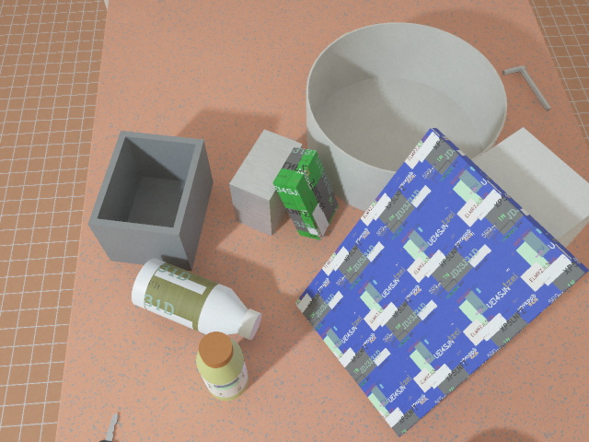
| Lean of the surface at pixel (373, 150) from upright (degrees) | 90 deg |
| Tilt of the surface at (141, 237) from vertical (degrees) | 0 deg |
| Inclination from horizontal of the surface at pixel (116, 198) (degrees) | 90 deg |
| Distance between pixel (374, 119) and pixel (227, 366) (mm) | 408 millimeters |
